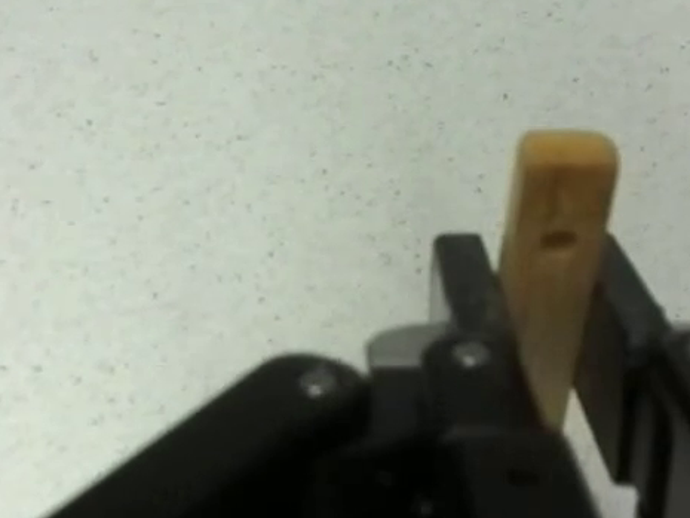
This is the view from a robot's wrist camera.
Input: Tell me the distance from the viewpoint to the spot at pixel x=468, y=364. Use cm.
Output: about 12.7 centimeters
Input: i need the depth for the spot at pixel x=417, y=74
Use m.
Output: about 0.473 meters
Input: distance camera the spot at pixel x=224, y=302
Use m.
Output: about 0.419 meters
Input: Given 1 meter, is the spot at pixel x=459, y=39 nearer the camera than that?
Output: yes
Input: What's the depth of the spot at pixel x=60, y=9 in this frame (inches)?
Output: about 18.3 inches
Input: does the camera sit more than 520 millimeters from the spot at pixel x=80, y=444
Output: no
